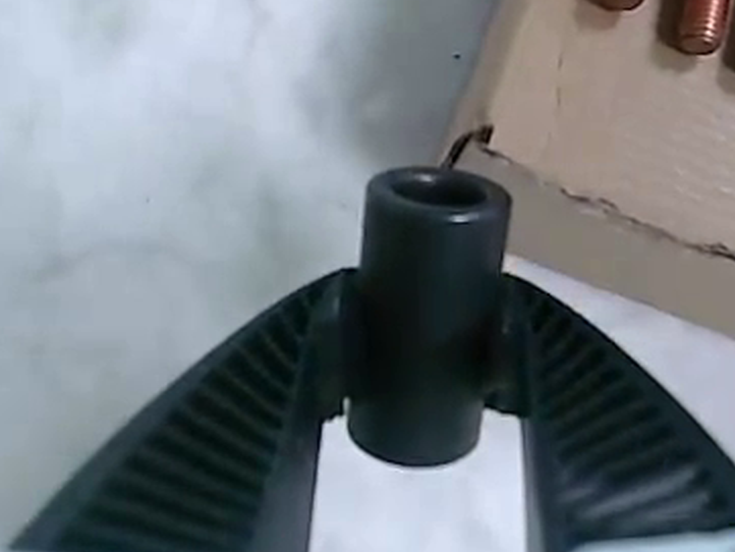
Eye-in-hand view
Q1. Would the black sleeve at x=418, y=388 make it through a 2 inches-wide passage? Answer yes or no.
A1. yes

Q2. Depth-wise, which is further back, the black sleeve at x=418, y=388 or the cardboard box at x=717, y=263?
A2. I'd go with the cardboard box.

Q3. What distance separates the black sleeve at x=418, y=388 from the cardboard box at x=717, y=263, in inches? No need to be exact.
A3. Roughly 2 inches in a straight line.

